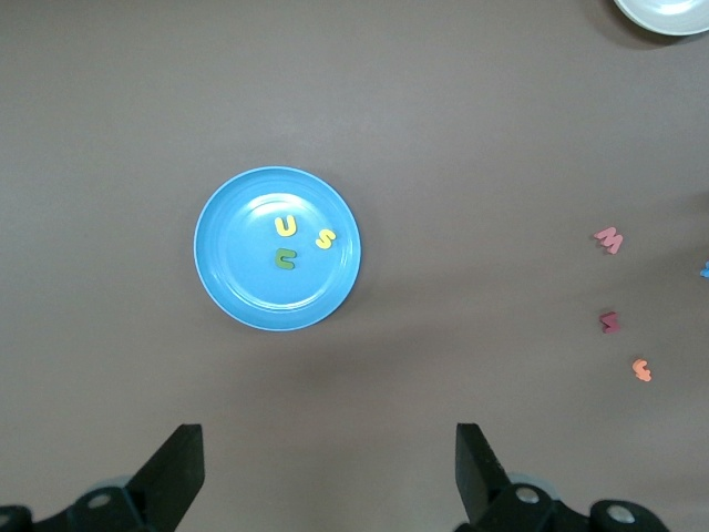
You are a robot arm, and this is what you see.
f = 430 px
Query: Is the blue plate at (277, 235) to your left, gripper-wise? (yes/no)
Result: yes
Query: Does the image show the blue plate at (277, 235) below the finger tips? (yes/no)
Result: No.
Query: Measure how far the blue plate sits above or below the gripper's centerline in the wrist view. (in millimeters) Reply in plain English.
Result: According to the wrist camera, the blue plate sits relative to the claw's center line at 73 mm up.
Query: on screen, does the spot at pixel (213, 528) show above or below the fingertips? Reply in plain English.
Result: In the image, the spot at pixel (213, 528) is below the fingertips.
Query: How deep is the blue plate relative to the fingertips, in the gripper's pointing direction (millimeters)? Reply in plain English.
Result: Looking down the gripper's axis, the fingertips are behind the blue plate by 368 mm.
